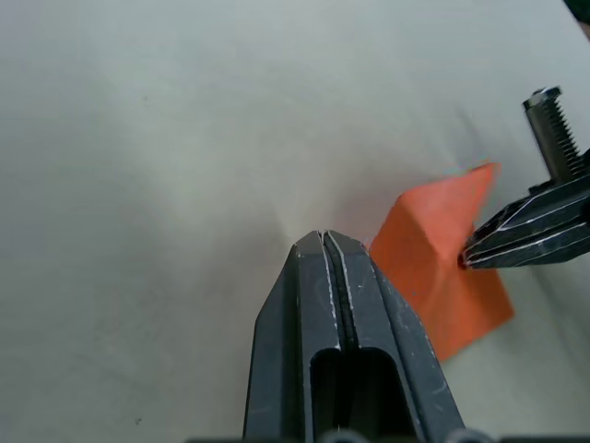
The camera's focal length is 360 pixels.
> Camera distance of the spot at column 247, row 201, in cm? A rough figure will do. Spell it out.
Twelve centimetres.
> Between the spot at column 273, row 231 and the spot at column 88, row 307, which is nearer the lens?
The spot at column 88, row 307.
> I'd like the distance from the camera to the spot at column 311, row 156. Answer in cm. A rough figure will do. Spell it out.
Fourteen centimetres.
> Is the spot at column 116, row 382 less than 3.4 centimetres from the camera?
No.
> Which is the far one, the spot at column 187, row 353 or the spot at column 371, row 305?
The spot at column 187, row 353.
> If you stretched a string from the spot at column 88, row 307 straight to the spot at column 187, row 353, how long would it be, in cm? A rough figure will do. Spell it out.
Three centimetres.
